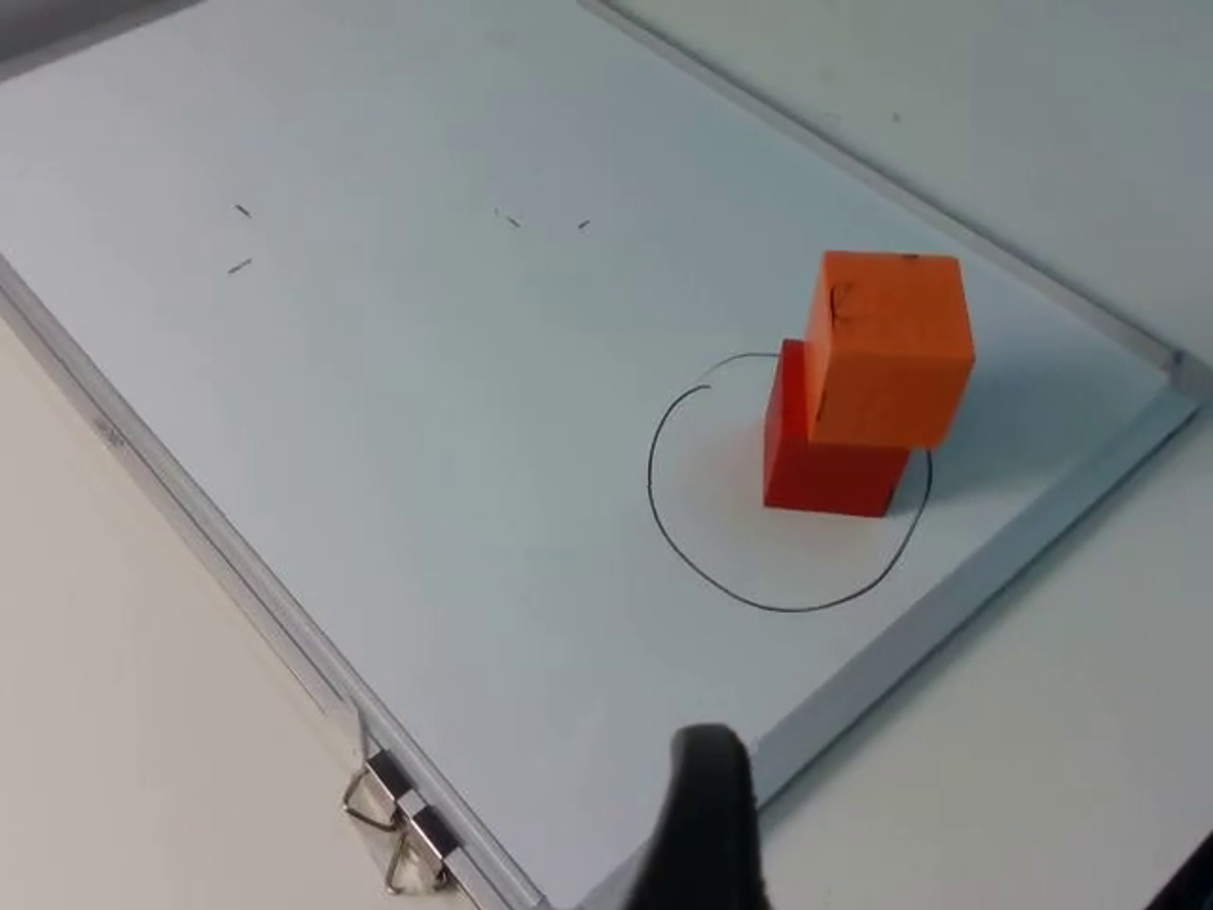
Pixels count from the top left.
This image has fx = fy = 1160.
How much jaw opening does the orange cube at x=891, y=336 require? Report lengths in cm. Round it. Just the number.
6
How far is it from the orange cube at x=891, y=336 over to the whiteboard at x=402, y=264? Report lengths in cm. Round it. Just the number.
27
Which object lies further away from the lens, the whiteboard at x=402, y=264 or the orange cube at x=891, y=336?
whiteboard
